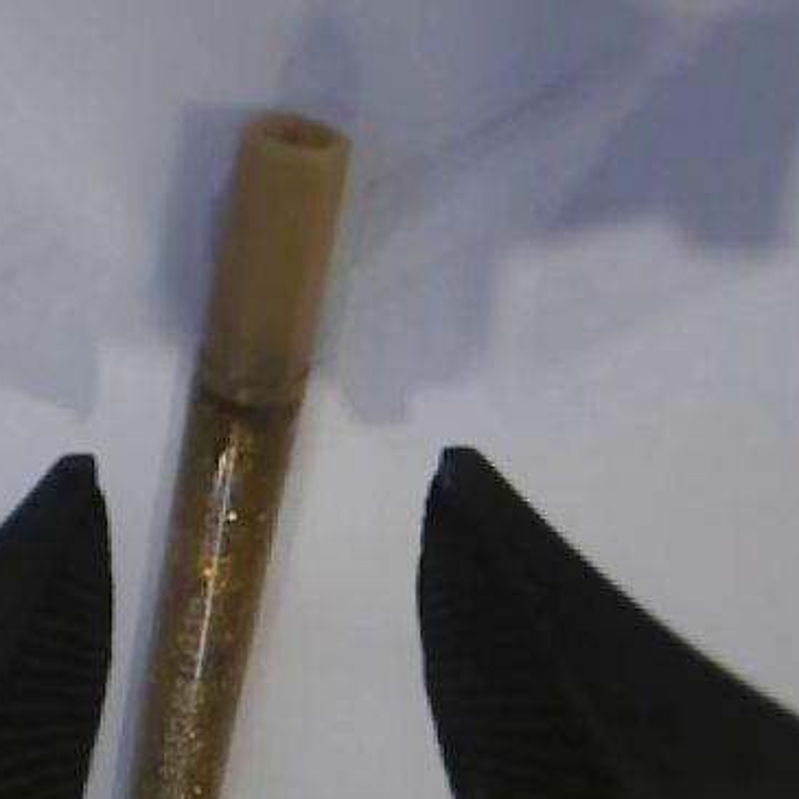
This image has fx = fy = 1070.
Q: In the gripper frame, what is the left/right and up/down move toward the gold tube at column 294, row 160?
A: Right 0.4 centimeters, then up 3.5 centimeters.
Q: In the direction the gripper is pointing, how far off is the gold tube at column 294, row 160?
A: 1.0 centimeters.
